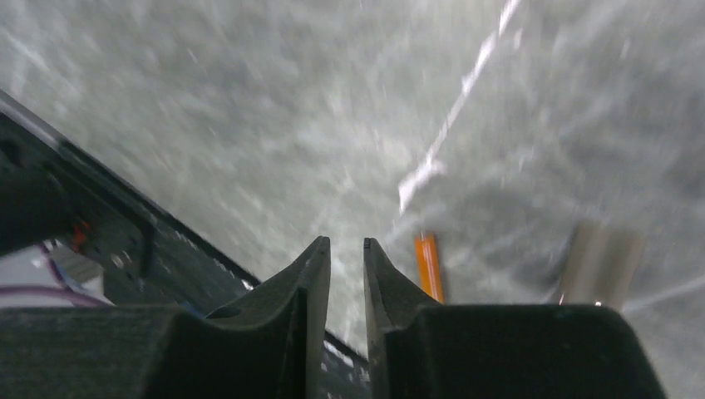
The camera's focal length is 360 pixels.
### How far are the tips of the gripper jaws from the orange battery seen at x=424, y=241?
5 cm.

